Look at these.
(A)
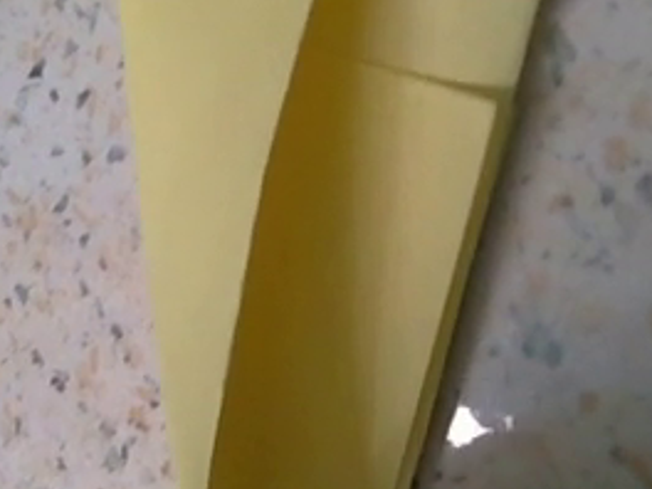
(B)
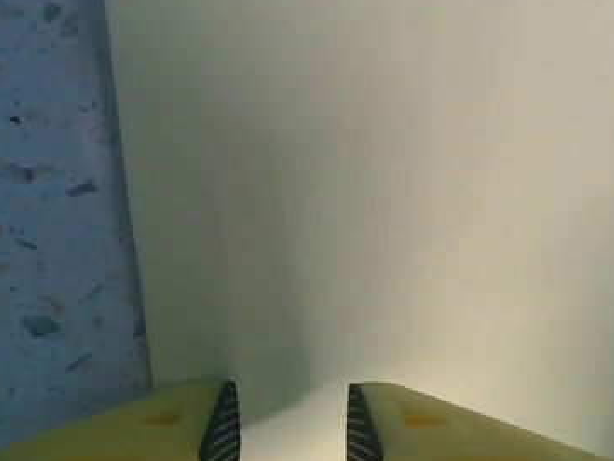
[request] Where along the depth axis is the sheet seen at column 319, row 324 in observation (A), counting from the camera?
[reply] About 8.9 cm.
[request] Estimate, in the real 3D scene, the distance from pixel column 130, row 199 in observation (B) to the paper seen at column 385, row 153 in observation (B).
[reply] About 3.7 cm.
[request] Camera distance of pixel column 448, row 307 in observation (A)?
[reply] About 8.3 cm.
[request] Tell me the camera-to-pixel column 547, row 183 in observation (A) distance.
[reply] About 7.8 cm.
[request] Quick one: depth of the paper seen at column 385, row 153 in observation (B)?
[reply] About 9.6 cm.
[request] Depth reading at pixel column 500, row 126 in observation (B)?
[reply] About 10.5 cm.
